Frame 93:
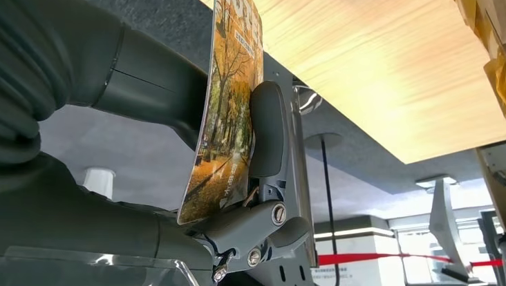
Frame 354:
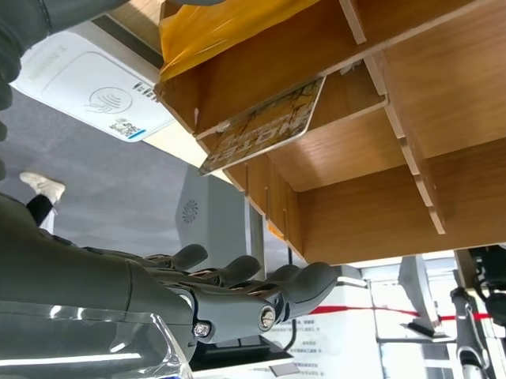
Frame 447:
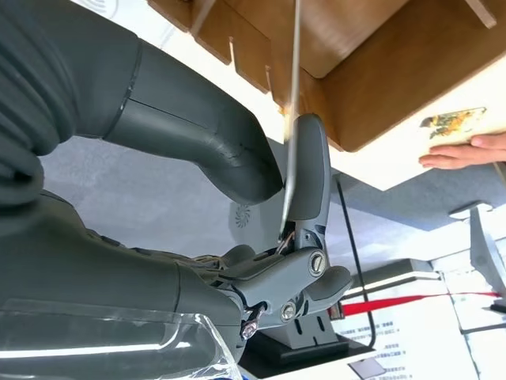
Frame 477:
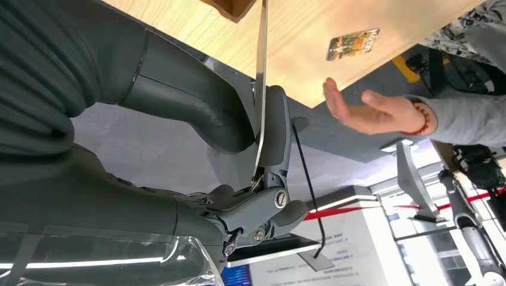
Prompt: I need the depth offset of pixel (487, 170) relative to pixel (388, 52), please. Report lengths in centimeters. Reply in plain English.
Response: It's 89.8 cm deeper.

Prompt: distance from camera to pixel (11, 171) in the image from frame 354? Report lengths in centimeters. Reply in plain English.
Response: The depth is 230.6 cm.

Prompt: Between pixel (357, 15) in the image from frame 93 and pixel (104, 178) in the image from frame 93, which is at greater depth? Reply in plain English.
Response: Pixel (104, 178) in the image from frame 93 is further.

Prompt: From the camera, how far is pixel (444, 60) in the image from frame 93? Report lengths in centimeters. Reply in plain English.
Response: Estimated at 28.4 cm.

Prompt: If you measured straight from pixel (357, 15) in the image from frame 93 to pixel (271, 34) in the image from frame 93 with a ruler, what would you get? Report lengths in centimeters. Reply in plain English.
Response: I'd say 6.8 cm.

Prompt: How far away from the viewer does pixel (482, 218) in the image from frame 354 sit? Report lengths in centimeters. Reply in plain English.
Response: I'd estimate 20.6 cm.

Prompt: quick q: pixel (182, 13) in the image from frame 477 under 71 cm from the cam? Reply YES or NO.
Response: YES.

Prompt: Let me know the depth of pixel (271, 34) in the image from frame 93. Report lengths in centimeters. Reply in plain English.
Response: I'd estimate 24.8 cm.

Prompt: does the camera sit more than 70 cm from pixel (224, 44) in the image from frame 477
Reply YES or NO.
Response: NO.

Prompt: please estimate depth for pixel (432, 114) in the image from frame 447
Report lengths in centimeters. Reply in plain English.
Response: 41.6 cm, roughly.

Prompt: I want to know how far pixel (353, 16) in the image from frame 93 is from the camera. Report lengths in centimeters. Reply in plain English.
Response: Maybe 23.4 cm.

